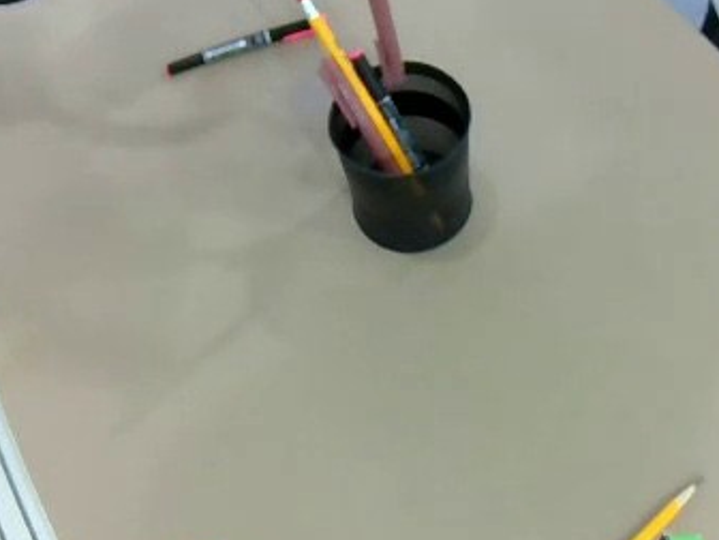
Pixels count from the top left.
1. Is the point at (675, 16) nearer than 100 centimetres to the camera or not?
yes
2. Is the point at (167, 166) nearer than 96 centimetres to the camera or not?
yes
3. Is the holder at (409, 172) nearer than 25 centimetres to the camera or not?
no
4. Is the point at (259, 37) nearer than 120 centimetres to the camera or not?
yes
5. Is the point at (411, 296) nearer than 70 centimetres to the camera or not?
yes
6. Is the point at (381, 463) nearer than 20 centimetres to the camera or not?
no
